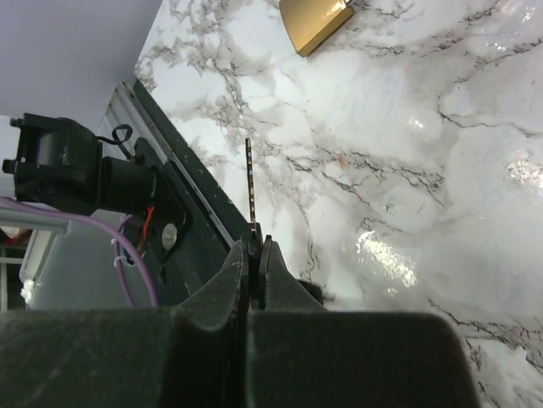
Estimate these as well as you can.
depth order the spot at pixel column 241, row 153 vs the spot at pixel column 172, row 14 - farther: The spot at pixel column 172, row 14.
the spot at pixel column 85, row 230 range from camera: 59 centimeters.
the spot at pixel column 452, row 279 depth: 18 centimeters.
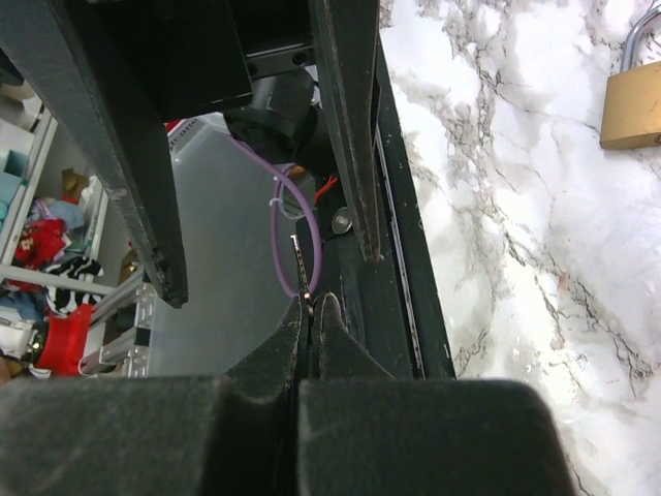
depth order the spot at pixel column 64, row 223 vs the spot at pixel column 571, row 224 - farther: The spot at pixel column 64, row 223.
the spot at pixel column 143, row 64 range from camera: 14 centimeters.
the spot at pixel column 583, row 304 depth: 26 centimeters.
